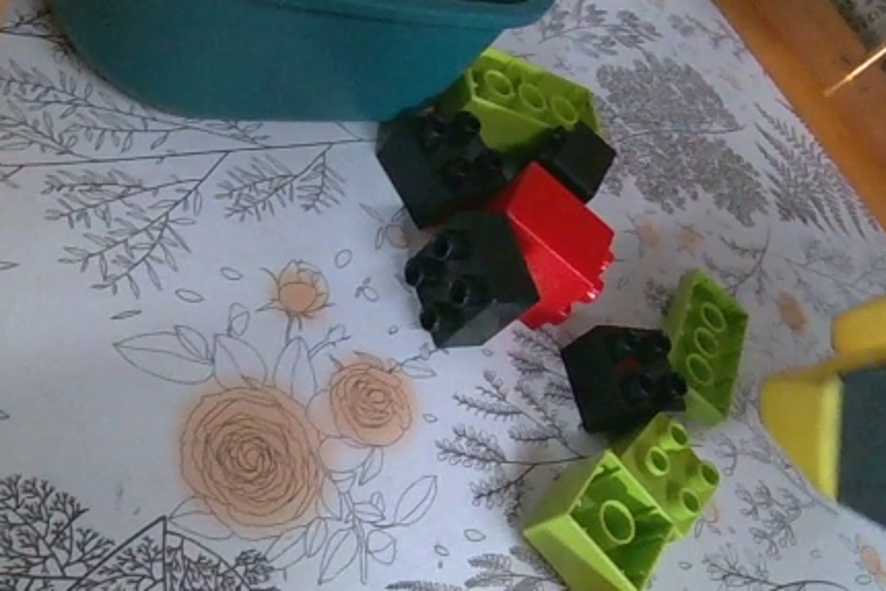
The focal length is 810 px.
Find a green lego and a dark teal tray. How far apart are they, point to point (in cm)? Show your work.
Green lego: pixel (600, 530), depth ≈ 22.7 cm
Dark teal tray: pixel (202, 15), depth ≈ 19.8 cm
Gap across the image ≈ 17.0 cm
Depth gap = 22.7 - 19.8 = 2.9 cm
Straight-line distance = √(gap across the image² + depth gap²) = √(17.0² + 2.9²) = 17.2 cm
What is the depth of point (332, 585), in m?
0.20
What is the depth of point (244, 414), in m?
0.21
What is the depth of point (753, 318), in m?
0.36
